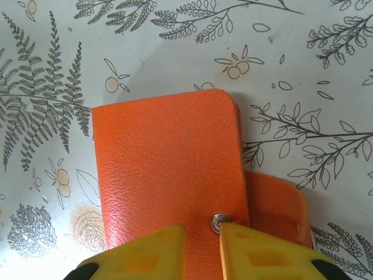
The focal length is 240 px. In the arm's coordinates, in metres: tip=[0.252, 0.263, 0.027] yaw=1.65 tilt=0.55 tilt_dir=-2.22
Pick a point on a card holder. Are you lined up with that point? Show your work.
Card holder: pixel (168, 161)
Where the gripper would land: (205, 234)
Offset right in the image ≈ -0.015 m
Offset up in the image ≈ 0.028 m
Image right, in the arm's axes = (cos(yaw), sin(yaw)) = (cos(1.65), sin(1.65)) = (-0.079, 0.997)
Image up, in the arm's axes = (-sin(yaw), cos(yaw)) = (-0.997, -0.079)
Move = offset right × image right + offset up × image up = -0.015 × (-0.079, 0.997) + 0.028 × (-0.997, -0.079) = (-0.027, -0.017) m
Target = tip + move = (0.252, 0.263) + (-0.027, -0.017) = (0.225, 0.246) m
Distance to move = √((-0.027)² + (-0.017)²) = 0.032 m
Lined up (within 0.02 m)? 0.032 ≥ 0.02, so no
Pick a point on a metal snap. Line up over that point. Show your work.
Metal snap: pixel (217, 221)
Where the gripper would land: (205, 234)
Offset right in the image ≈ 0.004 m
Offset up in the image ≈ 0.006 m
Image right, in the arm's axes = (cos(yaw), sin(yaw)) = (cos(1.65), sin(1.65)) = (-0.079, 0.997)
Image up, in the arm's axes = (-sin(yaw), cos(yaw)) = (-0.997, -0.079)
Move = offset right × image right + offset up × image up = 0.004 × (-0.079, 0.997) + 0.006 × (-0.997, -0.079) = (-0.006, 0.004) m
Target = tip + move = (0.252, 0.263) + (-0.006, 0.004) = (0.246, 0.267) m
Distance to move = √((-0.006)² + 0.004²) = 0.007 m
Lined up to begin with (within 0.02 m)? 0.007 < 0.02, so yes
